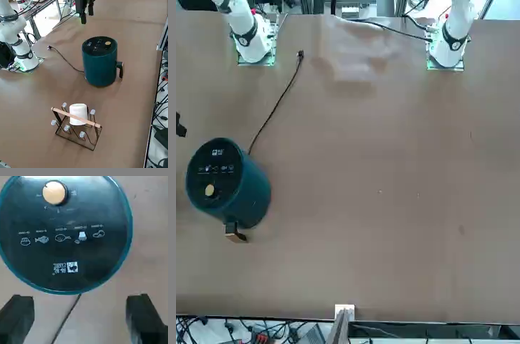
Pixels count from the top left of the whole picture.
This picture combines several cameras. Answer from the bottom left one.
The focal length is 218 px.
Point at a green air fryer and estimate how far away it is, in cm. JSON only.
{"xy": [63, 225], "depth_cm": 31.9}
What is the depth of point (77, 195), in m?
0.312
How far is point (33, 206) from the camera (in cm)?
31.7
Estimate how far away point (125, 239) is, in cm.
32.1
